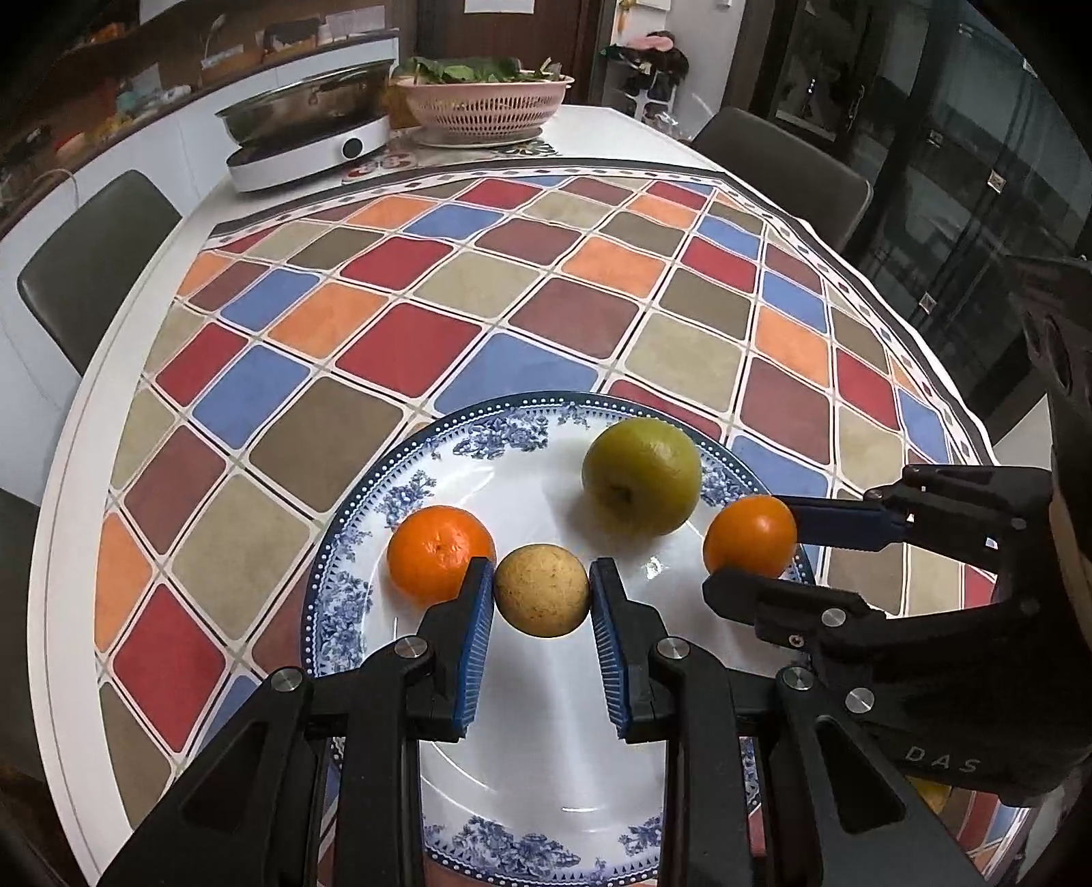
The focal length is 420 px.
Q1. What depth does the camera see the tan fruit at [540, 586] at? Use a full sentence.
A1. Measured from the camera, the tan fruit at [540, 586] is 10.7 cm away.

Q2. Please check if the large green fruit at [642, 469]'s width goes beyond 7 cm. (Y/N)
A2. N

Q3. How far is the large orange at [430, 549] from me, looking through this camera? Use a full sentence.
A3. From where the picture was taken, the large orange at [430, 549] is about 13.7 cm away.

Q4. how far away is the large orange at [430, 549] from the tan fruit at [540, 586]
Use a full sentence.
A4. The straight-line distance between the tan fruit at [540, 586] and the large orange at [430, 549] is 4.9 cm.

